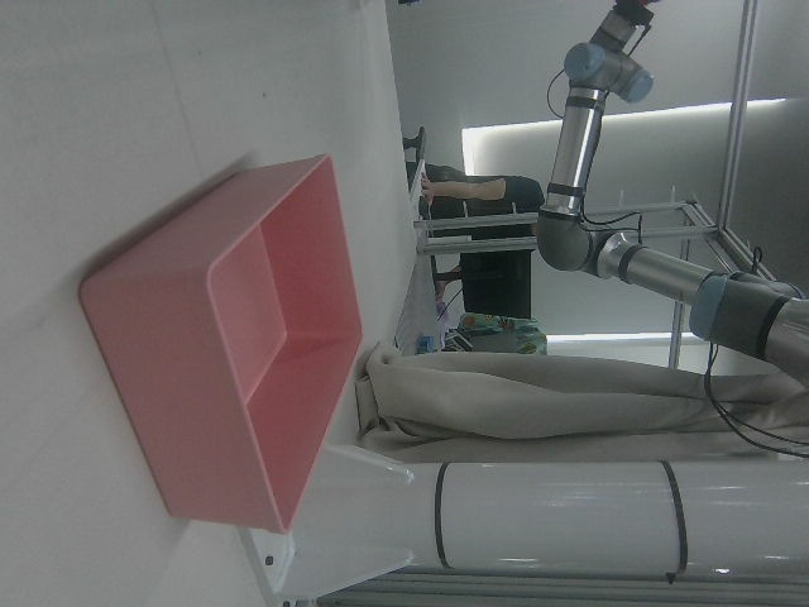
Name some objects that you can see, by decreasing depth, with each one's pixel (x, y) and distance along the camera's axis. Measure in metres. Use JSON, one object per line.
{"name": "metal frame", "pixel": [728, 249], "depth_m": 1.609}
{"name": "beige cloth", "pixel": [440, 406], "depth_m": 1.030}
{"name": "white cylinder", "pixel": [743, 517], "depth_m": 0.614}
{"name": "pink plastic box", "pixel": [229, 338], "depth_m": 0.602}

